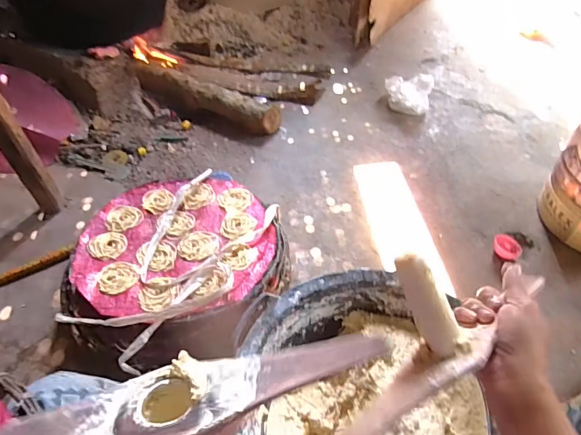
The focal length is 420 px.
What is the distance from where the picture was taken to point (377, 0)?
1.452m

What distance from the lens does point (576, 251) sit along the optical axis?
97.1 centimetres

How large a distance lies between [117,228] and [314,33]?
1.222 m

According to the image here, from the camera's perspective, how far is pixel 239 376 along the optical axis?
292 millimetres

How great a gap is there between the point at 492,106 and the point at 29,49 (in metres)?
1.563

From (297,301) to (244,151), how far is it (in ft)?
2.120

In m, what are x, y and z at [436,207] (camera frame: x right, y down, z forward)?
(0.377, -0.025, 1.076)

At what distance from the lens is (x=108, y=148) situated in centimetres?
127.0

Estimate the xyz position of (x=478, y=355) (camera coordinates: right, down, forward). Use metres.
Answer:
(0.167, 0.123, 0.371)

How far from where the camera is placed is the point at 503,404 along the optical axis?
1.224 feet

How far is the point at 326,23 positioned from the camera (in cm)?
176.1

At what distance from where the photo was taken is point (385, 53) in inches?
61.75

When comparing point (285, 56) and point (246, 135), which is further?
point (285, 56)

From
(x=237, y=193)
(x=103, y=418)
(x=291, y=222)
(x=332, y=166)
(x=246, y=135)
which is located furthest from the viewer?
(x=246, y=135)

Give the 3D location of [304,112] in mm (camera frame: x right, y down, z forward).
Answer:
(46, -342, 1360)

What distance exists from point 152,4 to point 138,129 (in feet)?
1.304

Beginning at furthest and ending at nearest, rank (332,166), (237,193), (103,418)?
1. (332,166)
2. (237,193)
3. (103,418)

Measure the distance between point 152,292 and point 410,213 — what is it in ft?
2.157

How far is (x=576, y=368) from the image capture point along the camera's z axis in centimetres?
79.2

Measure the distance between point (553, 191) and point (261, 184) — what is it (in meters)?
0.714

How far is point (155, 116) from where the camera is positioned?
134.0 cm

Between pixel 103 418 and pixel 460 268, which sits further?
pixel 460 268

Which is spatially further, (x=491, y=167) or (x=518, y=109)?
(x=518, y=109)
